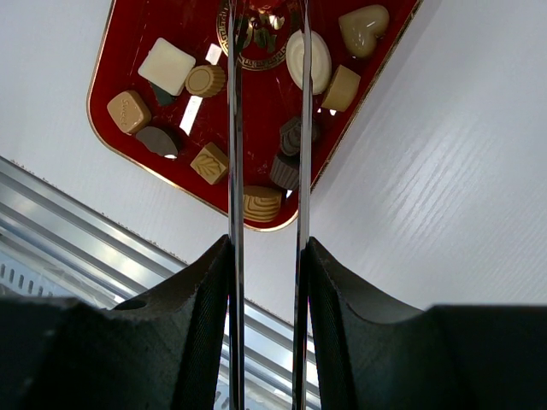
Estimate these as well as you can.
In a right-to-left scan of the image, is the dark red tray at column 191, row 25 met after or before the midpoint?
After.
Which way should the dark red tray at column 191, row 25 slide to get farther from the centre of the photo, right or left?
Left.
